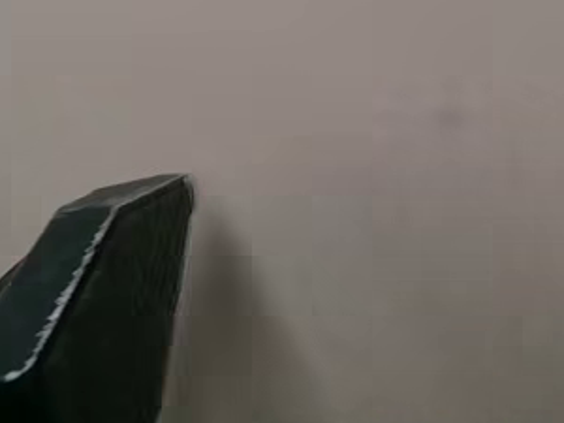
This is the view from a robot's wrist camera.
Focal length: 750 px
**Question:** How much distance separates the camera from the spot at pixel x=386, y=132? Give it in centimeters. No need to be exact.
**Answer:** about 12 centimeters

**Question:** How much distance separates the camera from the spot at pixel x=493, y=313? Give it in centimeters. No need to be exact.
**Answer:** about 11 centimeters

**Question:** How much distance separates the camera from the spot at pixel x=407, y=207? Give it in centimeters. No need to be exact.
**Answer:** about 12 centimeters

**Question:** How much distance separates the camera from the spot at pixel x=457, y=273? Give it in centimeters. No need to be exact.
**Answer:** about 11 centimeters

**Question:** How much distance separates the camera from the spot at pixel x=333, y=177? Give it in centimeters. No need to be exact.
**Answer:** about 12 centimeters

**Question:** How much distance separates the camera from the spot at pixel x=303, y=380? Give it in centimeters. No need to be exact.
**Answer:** about 11 centimeters

